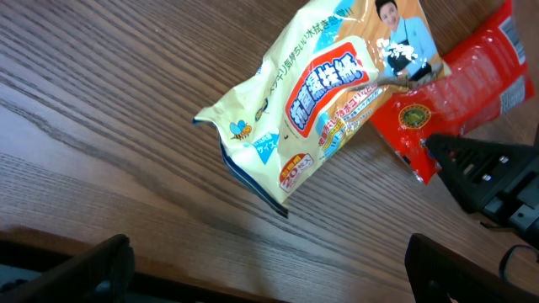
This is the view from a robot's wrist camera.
If the gripper moved right, as seen from its wrist camera, would that carry it toward the white barcode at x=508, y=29?
=> yes
A crop window starts centred on the image; to move it farther from the white barcode, should it slide right or left?
=> left
